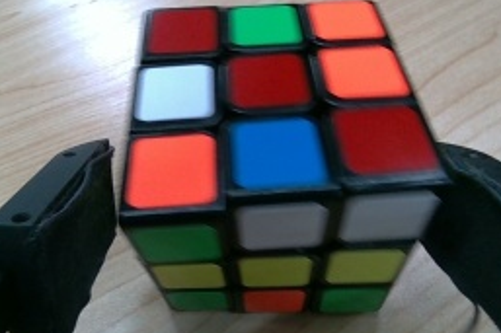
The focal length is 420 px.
Measured across, the colour cube @ (283, 174) comes to 2 inches.
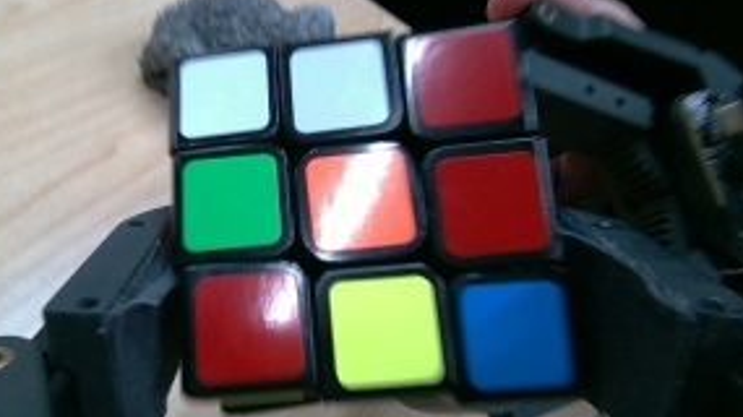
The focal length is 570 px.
Measured across, the scrambled puzzle cube @ (368, 241) comes to 2 inches.
